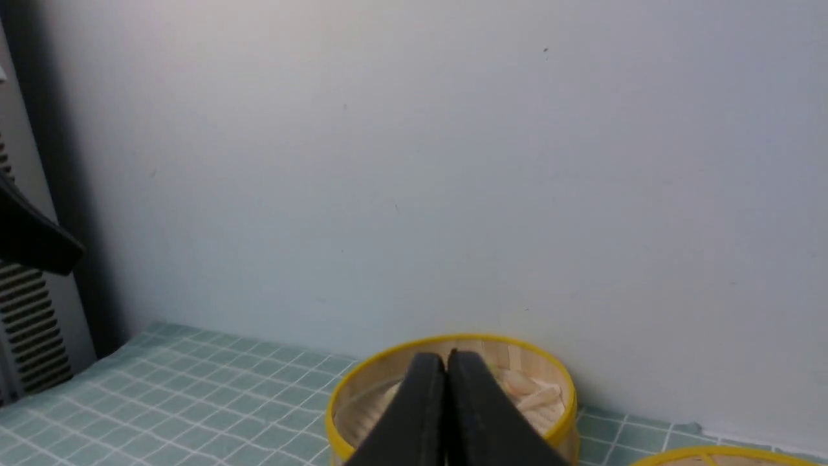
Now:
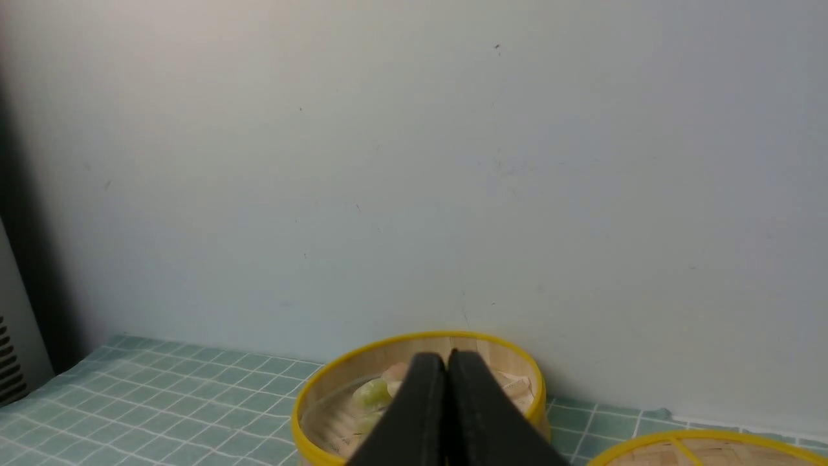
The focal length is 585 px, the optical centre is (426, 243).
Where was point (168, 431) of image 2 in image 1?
[205, 420]
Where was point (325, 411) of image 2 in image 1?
[357, 409]
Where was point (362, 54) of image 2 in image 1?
[404, 60]
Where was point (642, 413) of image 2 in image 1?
[672, 426]
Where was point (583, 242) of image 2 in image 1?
[619, 253]
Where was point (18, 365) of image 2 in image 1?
[63, 347]
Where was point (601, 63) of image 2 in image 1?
[645, 76]
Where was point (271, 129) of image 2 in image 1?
[312, 129]
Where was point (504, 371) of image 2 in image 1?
[535, 378]
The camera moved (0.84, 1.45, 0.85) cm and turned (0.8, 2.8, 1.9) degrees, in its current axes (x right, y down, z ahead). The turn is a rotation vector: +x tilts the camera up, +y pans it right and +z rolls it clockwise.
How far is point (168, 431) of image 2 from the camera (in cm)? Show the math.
Same point in image 1: (205, 420)
Lens distortion: small
Corrected for the turn = (205, 420) rotated by (-0.8, -2.8, -1.9) degrees = (177, 440)
Shift in x = 177 - 168 = 9 px, too small to triangulate
Depth by eye: about 73.9 cm
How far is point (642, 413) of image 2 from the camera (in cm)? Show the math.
Same point in image 1: (672, 426)
Lens distortion: small
Corrected for the turn = (672, 426) rotated by (-0.8, -2.8, -1.9) degrees = (646, 424)
Shift in y = 424 - 413 = 11 px
Pixels from centre = 424 - 243 = 181 px
Depth = (focal length * move down - pixels from centre * move ahead) / shift = (585 * 1.45 - 181 * 0.85) / 11 = (848.25 - 153.85) / 11 = 694.4 / 11 = 63.1 cm
